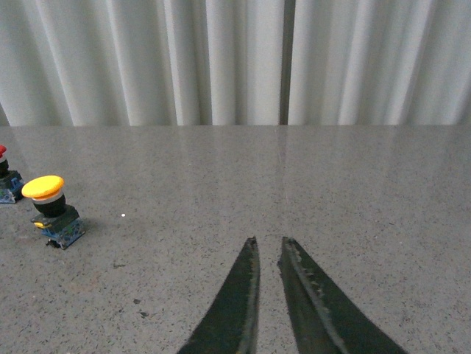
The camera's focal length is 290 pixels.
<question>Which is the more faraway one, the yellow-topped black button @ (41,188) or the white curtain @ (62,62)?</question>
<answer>the white curtain</answer>
